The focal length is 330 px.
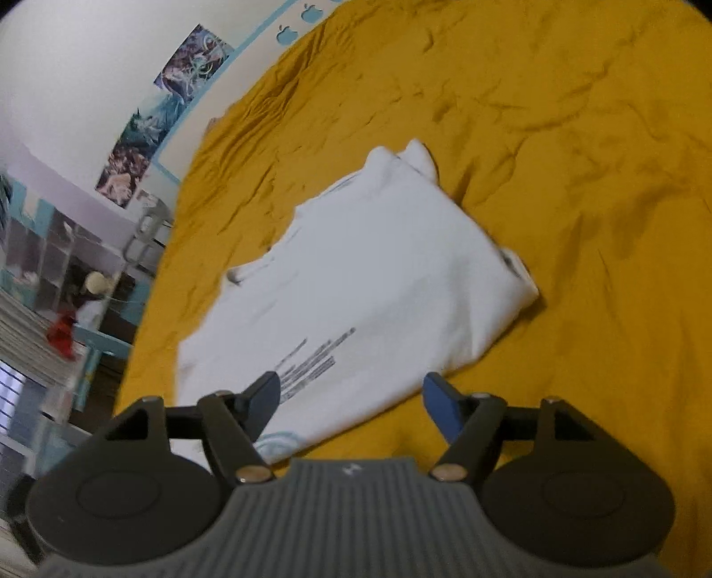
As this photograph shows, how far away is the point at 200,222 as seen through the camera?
4.233ft

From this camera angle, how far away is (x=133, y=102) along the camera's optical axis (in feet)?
4.696

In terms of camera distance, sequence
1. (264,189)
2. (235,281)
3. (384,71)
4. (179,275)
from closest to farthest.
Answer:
1. (235,281)
2. (384,71)
3. (264,189)
4. (179,275)

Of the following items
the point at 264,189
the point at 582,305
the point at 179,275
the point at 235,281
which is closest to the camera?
the point at 582,305

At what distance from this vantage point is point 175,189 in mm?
1853

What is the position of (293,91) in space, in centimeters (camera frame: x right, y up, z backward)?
(-26.3, 89.6, -122.0)

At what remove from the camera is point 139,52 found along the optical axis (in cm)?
121.8

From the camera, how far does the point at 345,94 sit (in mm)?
809

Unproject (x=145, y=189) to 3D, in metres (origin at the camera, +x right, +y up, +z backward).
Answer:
(-1.385, 0.739, -1.824)

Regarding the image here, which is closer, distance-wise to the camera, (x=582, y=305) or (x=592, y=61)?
(x=582, y=305)

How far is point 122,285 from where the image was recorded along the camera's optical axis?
1852 mm

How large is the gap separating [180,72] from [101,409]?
2.443 metres

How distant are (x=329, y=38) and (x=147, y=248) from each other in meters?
1.528

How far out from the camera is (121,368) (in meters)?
2.289

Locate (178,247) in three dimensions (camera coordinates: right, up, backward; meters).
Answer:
(-0.774, 0.234, -1.321)

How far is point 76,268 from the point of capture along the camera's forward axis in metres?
2.077

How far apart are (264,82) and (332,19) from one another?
441mm

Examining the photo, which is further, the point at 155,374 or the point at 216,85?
the point at 216,85

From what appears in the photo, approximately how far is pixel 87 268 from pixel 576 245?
301.8 centimetres

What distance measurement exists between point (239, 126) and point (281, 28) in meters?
0.632

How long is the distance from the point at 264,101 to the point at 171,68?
78.8 centimetres

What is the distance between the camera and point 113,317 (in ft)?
6.443

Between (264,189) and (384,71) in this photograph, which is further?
(264,189)
